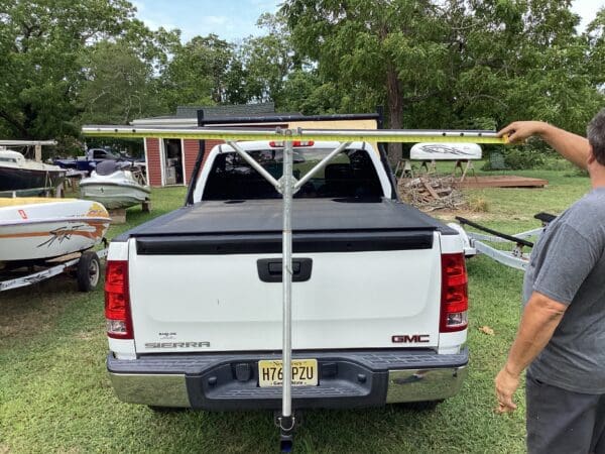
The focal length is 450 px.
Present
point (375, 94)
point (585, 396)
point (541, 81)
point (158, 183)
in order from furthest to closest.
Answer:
point (158, 183) > point (375, 94) > point (541, 81) > point (585, 396)

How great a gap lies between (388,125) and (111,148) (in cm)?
2681

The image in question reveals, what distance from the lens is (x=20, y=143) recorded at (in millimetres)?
7098

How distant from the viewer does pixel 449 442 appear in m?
2.93

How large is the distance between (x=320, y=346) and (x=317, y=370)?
0.13 metres

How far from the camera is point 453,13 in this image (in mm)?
16984

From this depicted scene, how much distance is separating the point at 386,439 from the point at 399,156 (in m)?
16.2

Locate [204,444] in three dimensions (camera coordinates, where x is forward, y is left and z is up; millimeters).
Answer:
(2941, 640, -1414)

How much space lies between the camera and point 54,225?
5238 millimetres

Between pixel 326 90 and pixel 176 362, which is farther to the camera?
pixel 326 90

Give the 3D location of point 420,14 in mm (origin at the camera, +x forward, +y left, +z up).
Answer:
(16094, -4219, 7558)

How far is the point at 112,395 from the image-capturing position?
3.51 metres

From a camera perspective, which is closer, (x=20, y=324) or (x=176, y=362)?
(x=176, y=362)

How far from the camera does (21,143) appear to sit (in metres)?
7.09

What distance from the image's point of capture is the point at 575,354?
1.68 metres

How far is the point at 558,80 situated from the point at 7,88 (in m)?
23.6

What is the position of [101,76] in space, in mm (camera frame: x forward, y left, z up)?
(26516, 11801, 8844)

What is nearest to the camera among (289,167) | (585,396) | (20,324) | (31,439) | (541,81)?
(585,396)

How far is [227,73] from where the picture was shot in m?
53.6

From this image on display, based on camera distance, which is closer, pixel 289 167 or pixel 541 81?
pixel 289 167

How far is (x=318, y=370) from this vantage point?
2389mm

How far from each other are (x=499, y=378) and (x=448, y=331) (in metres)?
0.60

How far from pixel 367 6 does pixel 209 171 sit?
1358 centimetres
